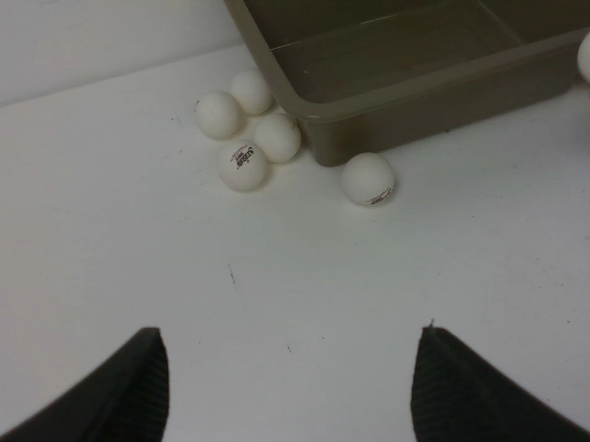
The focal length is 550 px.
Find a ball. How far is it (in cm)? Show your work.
Location: (367, 172)
Edges: (342, 179), (394, 179)
Apparent span = 394 − 342 = 52 px
Physical span ≈ 4.0 cm
Depth = focal length × physical span / apparent span = 550 × 4.0 / 52 = 42.3 cm
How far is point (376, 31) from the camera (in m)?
0.570
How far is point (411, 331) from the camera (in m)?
0.374
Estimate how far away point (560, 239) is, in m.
0.413
